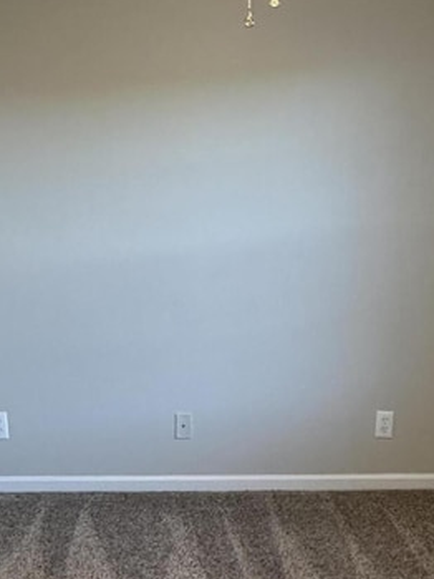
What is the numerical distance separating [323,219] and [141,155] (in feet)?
2.79

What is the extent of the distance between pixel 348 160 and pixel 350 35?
52 cm

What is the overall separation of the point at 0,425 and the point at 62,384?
341 millimetres

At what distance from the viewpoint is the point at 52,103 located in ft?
11.7

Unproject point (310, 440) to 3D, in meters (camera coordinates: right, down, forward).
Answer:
(0.43, 0.70, 3.85)

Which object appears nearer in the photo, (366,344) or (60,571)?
(60,571)

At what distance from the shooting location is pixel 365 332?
12.5 feet

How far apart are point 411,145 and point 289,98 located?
0.58 m

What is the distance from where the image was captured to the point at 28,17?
3518 mm

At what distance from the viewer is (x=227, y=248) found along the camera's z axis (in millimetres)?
3709

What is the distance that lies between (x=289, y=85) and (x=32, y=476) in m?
2.09

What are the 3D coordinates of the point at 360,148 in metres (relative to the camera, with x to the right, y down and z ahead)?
(0.62, -0.61, 3.70)

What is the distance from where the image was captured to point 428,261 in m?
3.79

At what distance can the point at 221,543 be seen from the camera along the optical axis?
3297mm

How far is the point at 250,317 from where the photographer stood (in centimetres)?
376

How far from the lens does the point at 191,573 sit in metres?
3.05

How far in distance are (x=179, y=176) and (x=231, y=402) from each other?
1.04 m

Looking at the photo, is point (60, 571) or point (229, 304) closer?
point (60, 571)

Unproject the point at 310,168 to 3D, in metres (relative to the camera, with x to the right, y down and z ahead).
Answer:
(0.40, -0.52, 3.69)

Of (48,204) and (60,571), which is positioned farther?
(48,204)

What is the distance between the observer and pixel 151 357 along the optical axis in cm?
375
